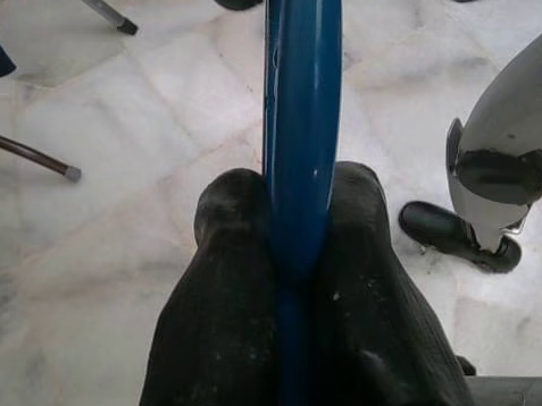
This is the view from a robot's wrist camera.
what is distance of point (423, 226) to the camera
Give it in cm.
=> Looks like 75.8cm.
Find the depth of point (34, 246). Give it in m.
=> About 0.816m.
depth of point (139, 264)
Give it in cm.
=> About 79.0cm from the camera.
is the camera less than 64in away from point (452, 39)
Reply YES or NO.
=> YES.
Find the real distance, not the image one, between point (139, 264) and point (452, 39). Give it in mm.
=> My estimate is 708mm.
